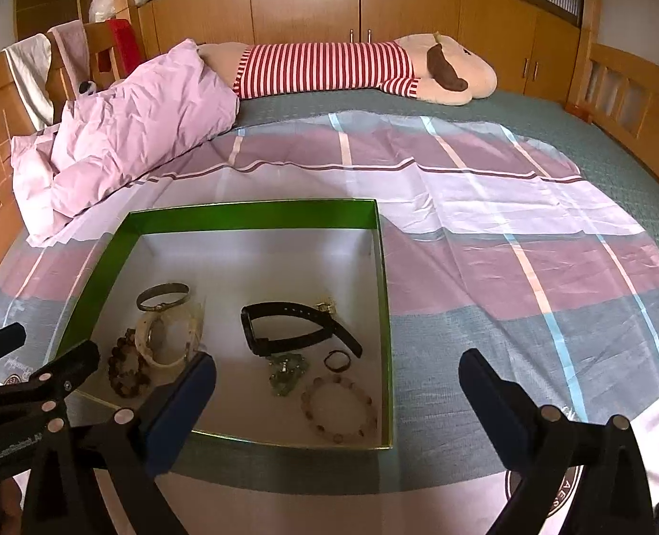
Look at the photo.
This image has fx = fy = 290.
<question>What is the distance between the camera and the shallow green box near x=384, y=293?</question>
<answer>7.7 inches.</answer>
<question>camera to the black watch near x=291, y=326 distance pls</question>
<answer>10.3 inches.</answer>
<question>In this picture, how far from the camera is the crumpled lilac duvet near x=125, y=136?</question>
<answer>16.4 inches.</answer>
